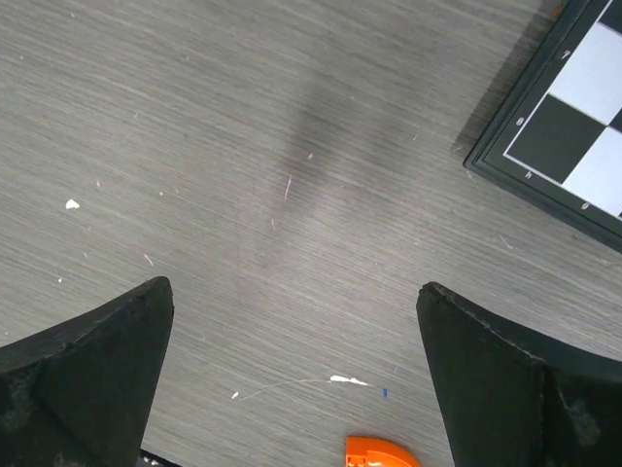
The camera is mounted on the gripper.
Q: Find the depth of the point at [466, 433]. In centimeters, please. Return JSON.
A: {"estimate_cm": 10.6}
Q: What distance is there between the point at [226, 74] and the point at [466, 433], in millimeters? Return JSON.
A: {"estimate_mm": 220}
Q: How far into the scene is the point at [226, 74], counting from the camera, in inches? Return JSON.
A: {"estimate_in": 9.7}
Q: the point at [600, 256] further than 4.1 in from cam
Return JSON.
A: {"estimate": true}
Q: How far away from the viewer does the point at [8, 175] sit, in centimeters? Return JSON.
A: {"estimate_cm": 28.4}
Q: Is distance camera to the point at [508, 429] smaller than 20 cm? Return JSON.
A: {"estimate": true}
